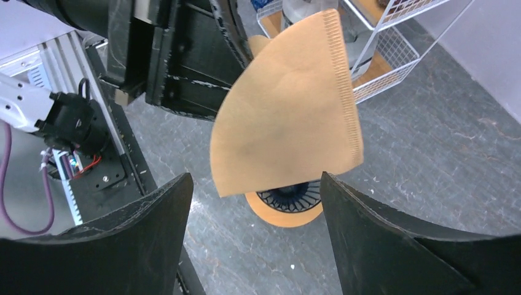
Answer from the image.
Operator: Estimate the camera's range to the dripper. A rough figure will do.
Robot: 34 centimeters
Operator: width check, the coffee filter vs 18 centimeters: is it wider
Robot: Nope
